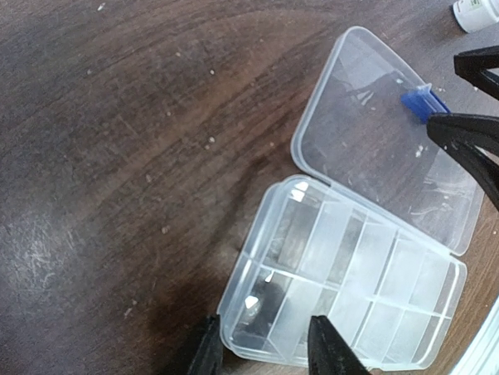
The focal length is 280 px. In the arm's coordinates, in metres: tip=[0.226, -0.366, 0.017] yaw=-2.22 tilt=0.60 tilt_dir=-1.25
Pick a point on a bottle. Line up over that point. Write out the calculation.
Bottle: pixel (477, 13)
Spot straight below the gripper: (259, 321)
Offset right in the image: about 0.172 m
Offset up in the image: about 0.191 m
Image right, in the arm's axes = (cos(yaw), sin(yaw)) = (cos(-2.22), sin(-2.22)) = (-0.605, -0.797)
Image up, in the arm's axes = (-sin(yaw), cos(yaw)) = (0.797, -0.605)
Move = offset right * image right + offset up * image up = 0.172 * (-0.605, -0.797) + 0.191 * (0.797, -0.605) = (0.048, -0.253) m
Goal = tip + move = (0.226, -0.366) + (0.048, -0.253) = (0.274, -0.619) m
Distance to move = sqrt(0.048^2 + (-0.253)^2) = 0.258 m
Lined up before moving (within 0.02 m)? 0.258 >= 0.02, so no
